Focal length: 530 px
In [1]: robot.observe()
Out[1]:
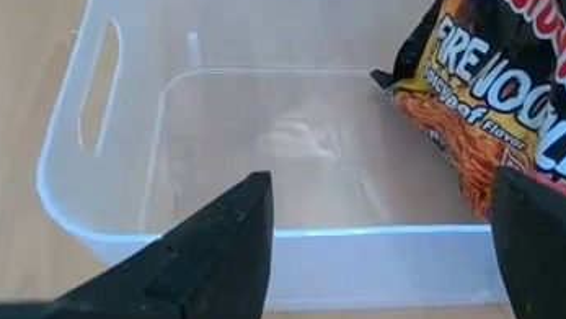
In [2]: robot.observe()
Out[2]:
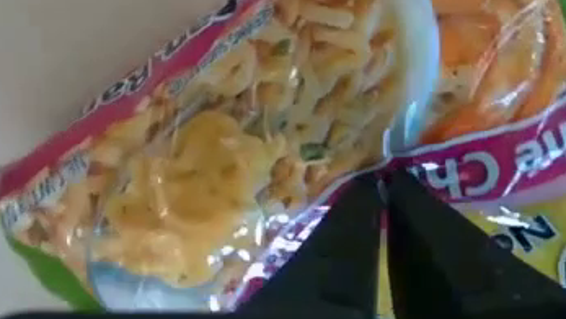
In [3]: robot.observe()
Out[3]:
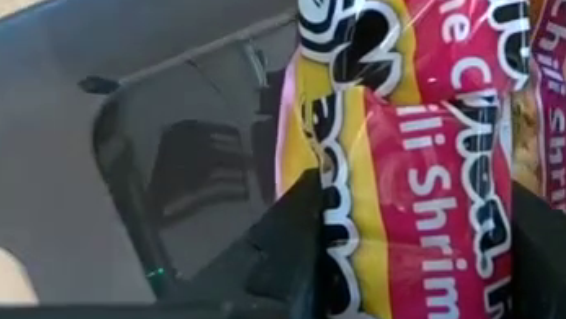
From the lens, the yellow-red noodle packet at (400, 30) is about 2.9 inches away.
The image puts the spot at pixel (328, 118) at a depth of 3.0 inches.
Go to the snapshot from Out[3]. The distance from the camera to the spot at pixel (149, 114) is 7.2 inches.
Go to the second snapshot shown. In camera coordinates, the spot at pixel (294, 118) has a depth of 3.9 inches.
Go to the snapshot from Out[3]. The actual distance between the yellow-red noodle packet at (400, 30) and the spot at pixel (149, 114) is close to 4.9 inches.
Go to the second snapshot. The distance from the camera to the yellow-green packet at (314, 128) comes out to 3.9 inches.
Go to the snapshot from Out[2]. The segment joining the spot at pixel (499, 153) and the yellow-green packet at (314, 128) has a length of 1.4 inches.
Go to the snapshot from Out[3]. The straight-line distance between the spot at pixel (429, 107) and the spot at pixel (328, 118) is 0.6 inches.
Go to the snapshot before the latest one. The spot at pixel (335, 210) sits 3.4 inches from the camera.
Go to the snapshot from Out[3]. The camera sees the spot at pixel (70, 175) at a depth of 7.3 inches.
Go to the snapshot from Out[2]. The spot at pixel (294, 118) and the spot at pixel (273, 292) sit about 1.7 inches from each other.
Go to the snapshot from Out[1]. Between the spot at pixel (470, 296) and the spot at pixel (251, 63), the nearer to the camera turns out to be the spot at pixel (470, 296).
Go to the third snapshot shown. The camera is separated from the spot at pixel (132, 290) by 7.5 inches.
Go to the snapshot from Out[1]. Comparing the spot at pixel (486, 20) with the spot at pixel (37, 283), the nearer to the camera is the spot at pixel (486, 20).
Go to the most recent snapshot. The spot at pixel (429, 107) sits 2.9 inches from the camera.
